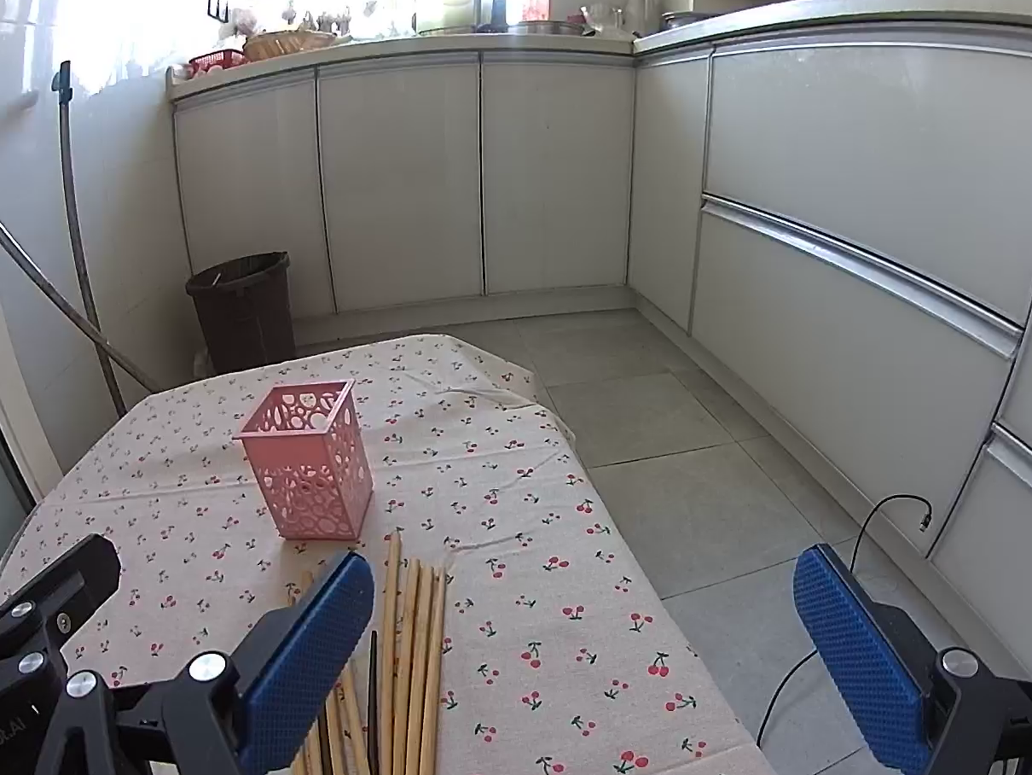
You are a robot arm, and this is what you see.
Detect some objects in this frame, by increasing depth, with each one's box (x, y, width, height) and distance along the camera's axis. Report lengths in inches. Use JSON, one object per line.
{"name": "pink plastic basket", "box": [235, 379, 138, 162], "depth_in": 12.5}
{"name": "red plastic basket", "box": [188, 49, 58, 28], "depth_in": 34.6}
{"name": "brown trash can", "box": [185, 252, 111, 122], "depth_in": 36.0}
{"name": "wicker basket", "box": [242, 30, 93, 31], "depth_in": 36.1}

